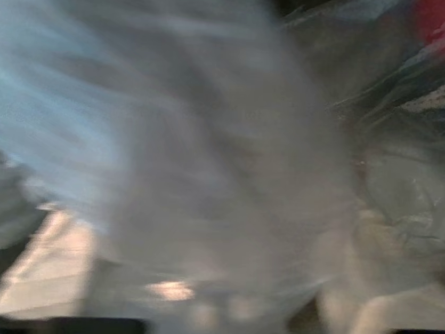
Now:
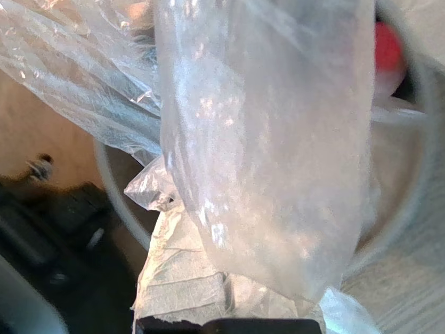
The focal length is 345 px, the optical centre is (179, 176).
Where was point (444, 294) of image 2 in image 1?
out of view
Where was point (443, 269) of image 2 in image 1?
out of view
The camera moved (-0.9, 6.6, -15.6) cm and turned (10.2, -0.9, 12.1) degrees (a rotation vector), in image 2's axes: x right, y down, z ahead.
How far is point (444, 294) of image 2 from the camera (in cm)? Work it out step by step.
In image 1: out of view, so can't triangulate
Depth ≈ 46.3 cm
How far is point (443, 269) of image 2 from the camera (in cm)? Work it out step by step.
In image 1: out of view, so can't triangulate
Depth ≈ 45.7 cm
